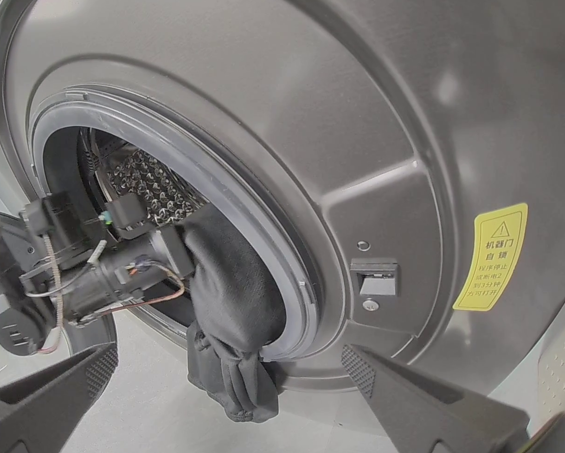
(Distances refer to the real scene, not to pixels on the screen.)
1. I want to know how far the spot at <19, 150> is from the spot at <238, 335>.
315 millimeters.
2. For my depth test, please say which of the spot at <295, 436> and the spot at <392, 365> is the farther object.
The spot at <295, 436>.
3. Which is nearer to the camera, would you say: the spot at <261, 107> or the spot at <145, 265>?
The spot at <261, 107>.
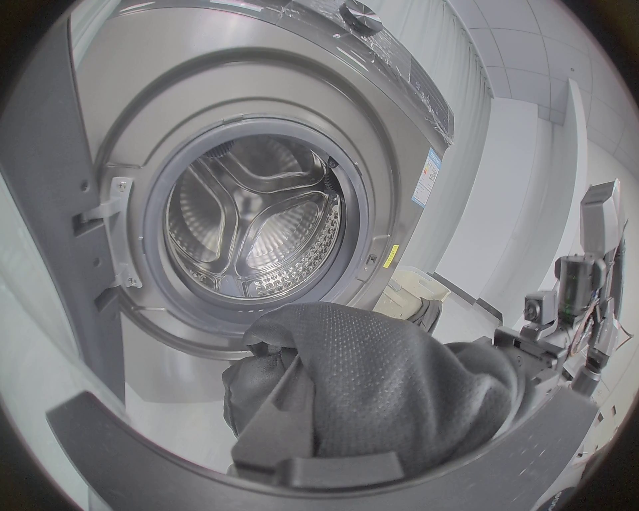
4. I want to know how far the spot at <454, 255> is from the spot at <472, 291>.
518 millimeters.
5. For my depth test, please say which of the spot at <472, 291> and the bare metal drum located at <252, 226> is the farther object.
The spot at <472, 291>.
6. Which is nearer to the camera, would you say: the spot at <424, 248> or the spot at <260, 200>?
The spot at <260, 200>.
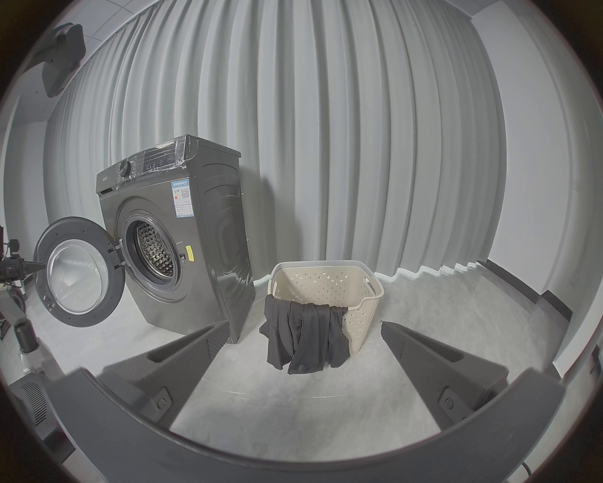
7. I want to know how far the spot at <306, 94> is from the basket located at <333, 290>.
1072 millimeters.
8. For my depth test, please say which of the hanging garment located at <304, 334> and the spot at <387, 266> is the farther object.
The spot at <387, 266>.
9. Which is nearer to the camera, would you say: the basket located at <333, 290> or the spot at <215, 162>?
The spot at <215, 162>.
